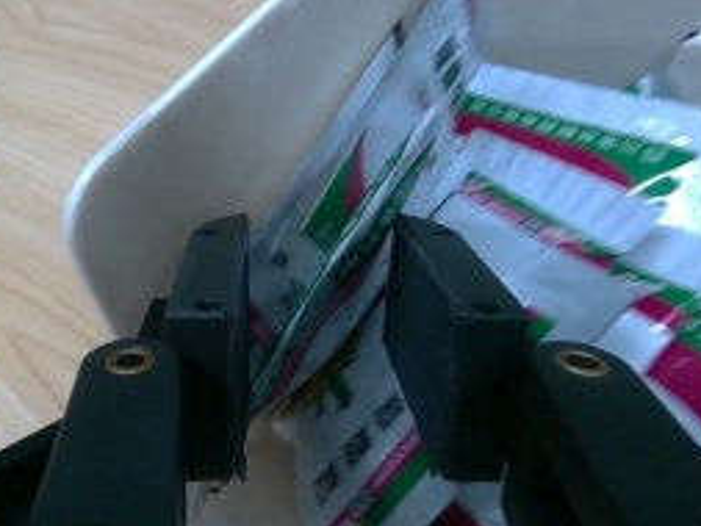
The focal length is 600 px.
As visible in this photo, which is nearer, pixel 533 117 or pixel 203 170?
pixel 203 170

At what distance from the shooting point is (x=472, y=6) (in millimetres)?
134

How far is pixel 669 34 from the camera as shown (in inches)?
5.82

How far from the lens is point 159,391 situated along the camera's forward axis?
6.2 cm

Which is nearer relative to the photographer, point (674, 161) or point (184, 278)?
point (184, 278)

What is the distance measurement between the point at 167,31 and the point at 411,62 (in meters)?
0.18

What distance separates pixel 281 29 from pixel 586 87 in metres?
0.09

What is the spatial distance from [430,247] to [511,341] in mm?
20

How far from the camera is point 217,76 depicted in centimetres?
8.5

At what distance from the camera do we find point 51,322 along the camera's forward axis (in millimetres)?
182

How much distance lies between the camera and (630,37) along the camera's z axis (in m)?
0.15

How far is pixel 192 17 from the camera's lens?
0.27 metres

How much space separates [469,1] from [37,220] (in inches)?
6.32

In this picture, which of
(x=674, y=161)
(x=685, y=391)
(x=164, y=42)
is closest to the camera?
(x=685, y=391)

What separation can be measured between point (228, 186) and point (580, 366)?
0.05m

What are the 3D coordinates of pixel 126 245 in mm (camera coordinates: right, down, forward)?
(-29, -2, 74)

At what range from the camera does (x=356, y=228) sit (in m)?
0.12

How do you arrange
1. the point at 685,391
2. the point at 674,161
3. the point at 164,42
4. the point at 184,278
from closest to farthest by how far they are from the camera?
the point at 184,278
the point at 685,391
the point at 674,161
the point at 164,42

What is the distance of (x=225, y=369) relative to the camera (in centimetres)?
7.2

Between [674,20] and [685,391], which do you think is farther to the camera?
[674,20]

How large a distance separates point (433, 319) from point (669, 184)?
0.09 meters

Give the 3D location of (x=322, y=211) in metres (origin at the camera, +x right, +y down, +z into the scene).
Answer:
(-0.006, -0.010, 0.122)

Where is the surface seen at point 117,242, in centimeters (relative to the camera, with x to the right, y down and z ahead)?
(-3.1, -0.3, 7.6)
